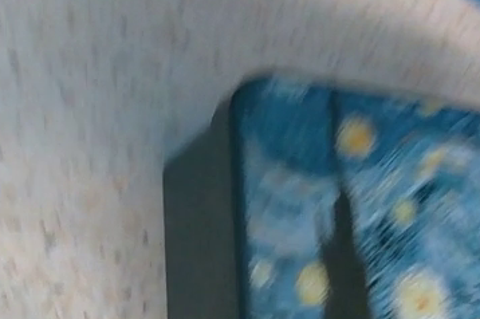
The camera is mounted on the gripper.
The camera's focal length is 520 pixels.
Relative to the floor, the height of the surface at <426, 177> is 76 millimeters.
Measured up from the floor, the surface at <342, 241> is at 75 millimeters.
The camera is 198 millimeters above the floor.
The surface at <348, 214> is 75 millimeters above the floor.
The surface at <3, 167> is 0 millimeters above the floor.
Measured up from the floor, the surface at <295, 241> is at 75 millimeters.
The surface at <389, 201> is 75 millimeters above the floor.
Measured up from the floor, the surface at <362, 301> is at 75 millimeters.
